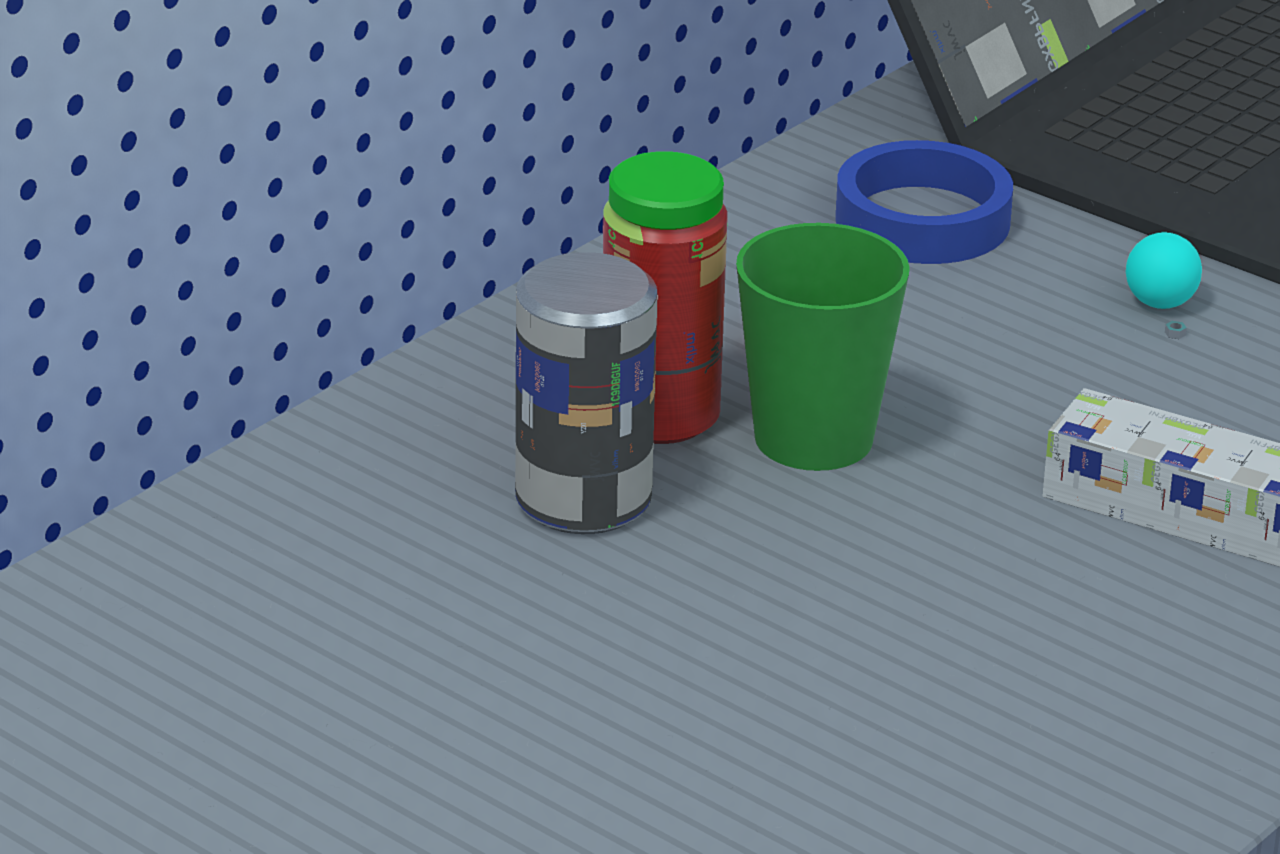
[request] Could you tell me the width of the can? Answer in m.
[reply] 0.06 meters
[request] To grasp the cup, what opening width is needed?
(a) 0.04 meters
(b) 0.07 meters
[reply] b
[request] 0.068 meters wide hole, the ball pass or not
(a) No
(b) Yes
[reply] b
[request] how long is the thing, the cup
(a) 0.23 meters
(b) 0.06 meters
(c) 0.45 meters
(d) 0.12 meters
[reply] d
[request] Let me know the length of the can.
(a) 0.06 meters
(b) 0.29 meters
(c) 0.65 meters
(d) 0.13 meters
[reply] d
